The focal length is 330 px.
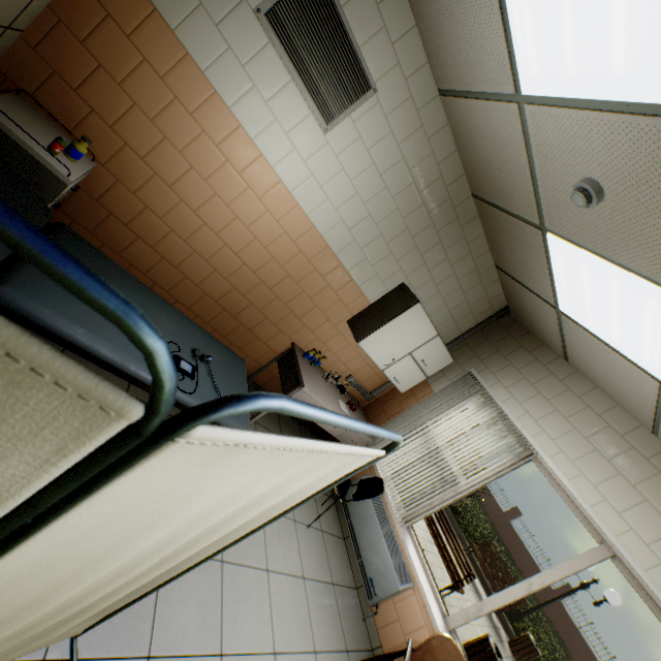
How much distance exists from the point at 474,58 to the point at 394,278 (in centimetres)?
200

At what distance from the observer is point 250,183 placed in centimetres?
278

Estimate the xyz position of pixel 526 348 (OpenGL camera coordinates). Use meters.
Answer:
(2.46, -0.23, -4.16)

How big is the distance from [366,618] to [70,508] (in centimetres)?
405

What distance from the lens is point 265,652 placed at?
2.24 metres

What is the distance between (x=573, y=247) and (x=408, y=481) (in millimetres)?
2971

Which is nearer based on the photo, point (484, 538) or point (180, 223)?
point (180, 223)

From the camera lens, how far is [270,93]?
8.04 feet

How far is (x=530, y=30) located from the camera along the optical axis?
161 centimetres

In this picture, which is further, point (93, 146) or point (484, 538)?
point (484, 538)

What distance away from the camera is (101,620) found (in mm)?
1378

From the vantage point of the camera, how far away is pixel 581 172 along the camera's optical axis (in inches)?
73.5

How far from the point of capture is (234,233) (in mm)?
2998

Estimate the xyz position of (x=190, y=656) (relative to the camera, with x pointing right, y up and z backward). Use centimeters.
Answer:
(-78, -181, -184)

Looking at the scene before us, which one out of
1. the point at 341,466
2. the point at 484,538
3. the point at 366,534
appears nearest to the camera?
the point at 341,466

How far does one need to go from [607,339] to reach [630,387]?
1.82ft

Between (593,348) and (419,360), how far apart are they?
5.47ft

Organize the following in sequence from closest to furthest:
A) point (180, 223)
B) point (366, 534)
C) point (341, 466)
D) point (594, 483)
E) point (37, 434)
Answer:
1. point (37, 434)
2. point (341, 466)
3. point (180, 223)
4. point (594, 483)
5. point (366, 534)

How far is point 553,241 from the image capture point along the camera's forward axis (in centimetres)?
254

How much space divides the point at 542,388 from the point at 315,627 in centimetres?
329

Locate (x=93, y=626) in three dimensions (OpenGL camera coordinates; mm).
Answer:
(-994, -1241, -1386)

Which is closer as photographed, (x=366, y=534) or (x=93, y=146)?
(x=93, y=146)

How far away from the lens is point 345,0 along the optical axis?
2.25 meters
